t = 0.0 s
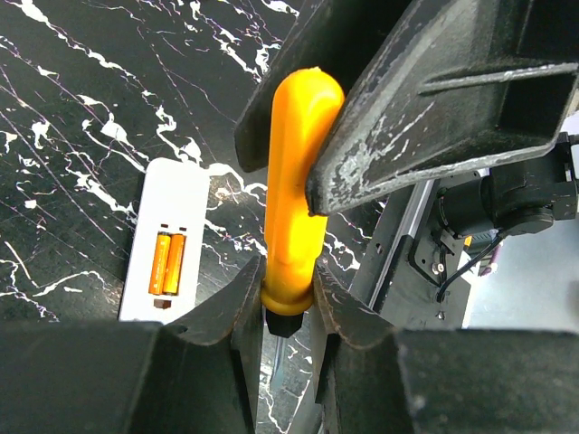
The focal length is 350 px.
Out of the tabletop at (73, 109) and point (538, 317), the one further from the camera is point (538, 317).
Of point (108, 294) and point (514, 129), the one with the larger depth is point (108, 294).
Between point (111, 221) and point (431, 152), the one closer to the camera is point (431, 152).
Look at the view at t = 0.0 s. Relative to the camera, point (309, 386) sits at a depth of 31 cm.
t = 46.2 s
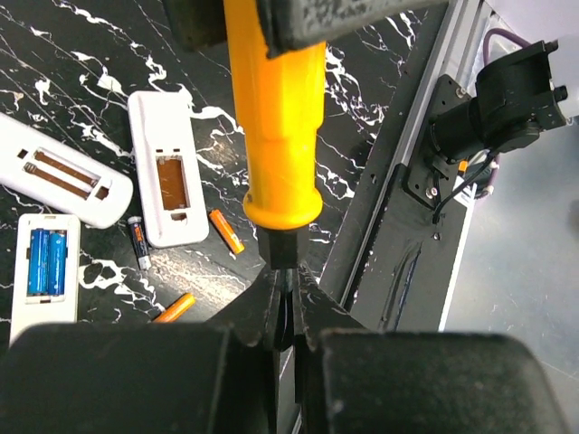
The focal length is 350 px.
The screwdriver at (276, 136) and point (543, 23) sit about 74 cm from each other.
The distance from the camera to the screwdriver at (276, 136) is 7 cm.
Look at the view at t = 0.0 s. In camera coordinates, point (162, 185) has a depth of 27 cm.
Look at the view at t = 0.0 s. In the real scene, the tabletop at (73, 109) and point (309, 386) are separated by 30 cm, point to point.
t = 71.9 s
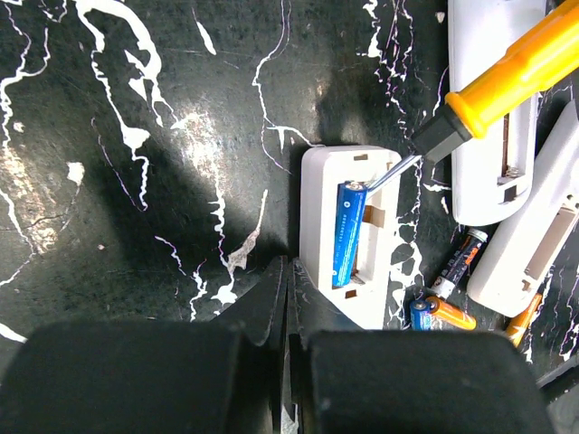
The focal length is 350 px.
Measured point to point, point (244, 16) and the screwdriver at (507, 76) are 8 cm apart.
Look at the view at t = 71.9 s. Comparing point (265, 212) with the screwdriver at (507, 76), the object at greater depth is point (265, 212).
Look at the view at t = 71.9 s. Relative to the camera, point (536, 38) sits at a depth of 10 cm.
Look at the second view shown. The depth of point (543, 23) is 58 cm.
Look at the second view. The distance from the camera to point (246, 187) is 34 cm.
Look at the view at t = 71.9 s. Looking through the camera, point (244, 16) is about 12 cm away.
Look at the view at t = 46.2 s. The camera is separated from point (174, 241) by 28 cm.
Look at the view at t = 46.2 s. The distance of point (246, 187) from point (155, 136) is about 9 cm.
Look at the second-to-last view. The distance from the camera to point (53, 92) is 28 cm.
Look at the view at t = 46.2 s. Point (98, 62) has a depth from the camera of 30 cm.
